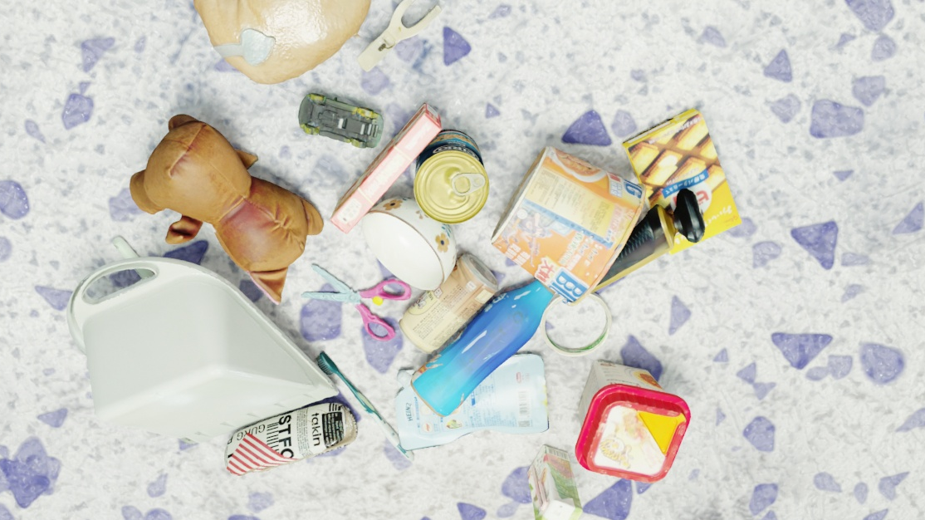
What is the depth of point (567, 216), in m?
0.754
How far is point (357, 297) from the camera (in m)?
0.903
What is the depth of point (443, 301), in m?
0.857
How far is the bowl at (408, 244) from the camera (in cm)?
84.2
